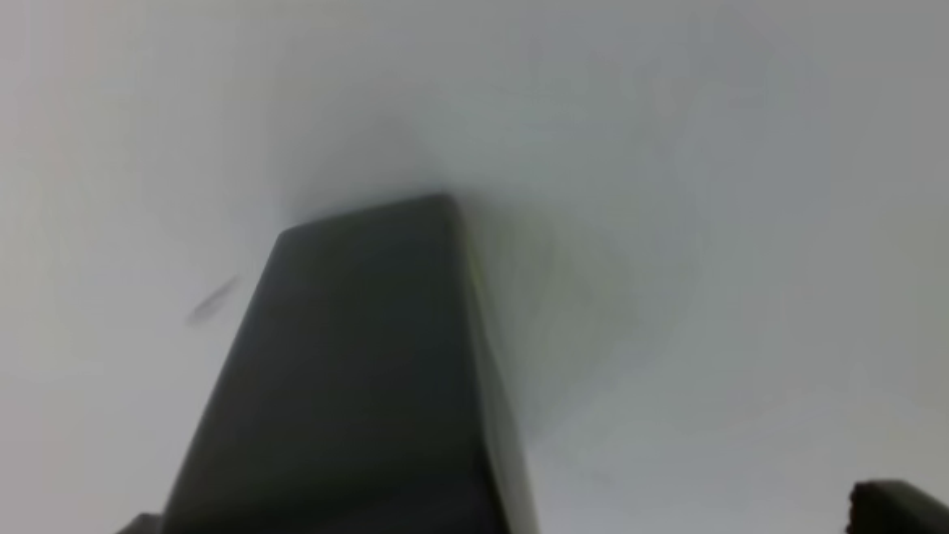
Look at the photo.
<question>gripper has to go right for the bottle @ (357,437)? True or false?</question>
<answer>False</answer>
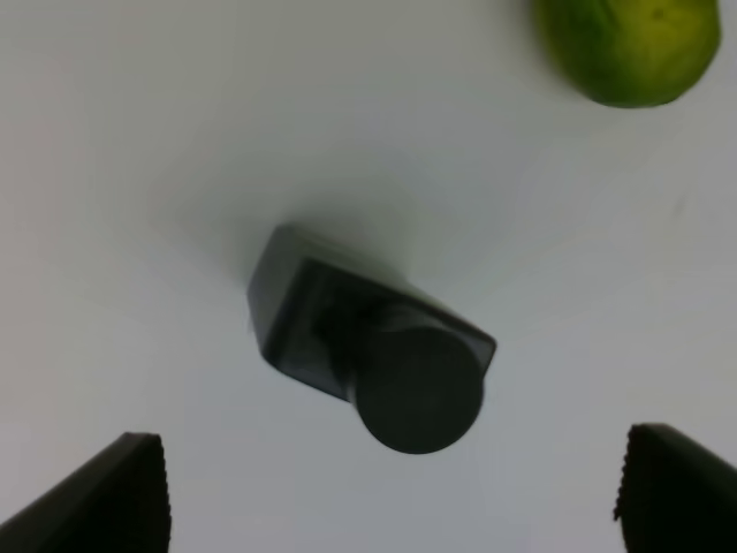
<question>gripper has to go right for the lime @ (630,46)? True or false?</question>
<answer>True</answer>
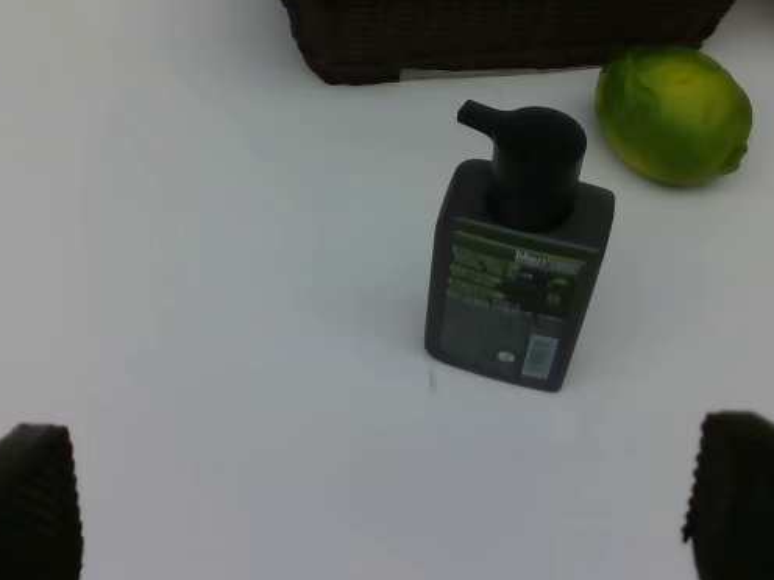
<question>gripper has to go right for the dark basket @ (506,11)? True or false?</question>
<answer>True</answer>
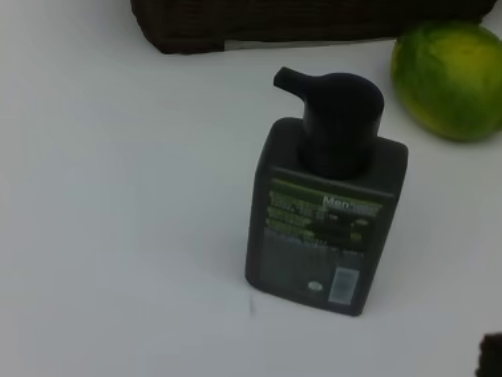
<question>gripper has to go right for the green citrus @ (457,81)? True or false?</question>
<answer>True</answer>
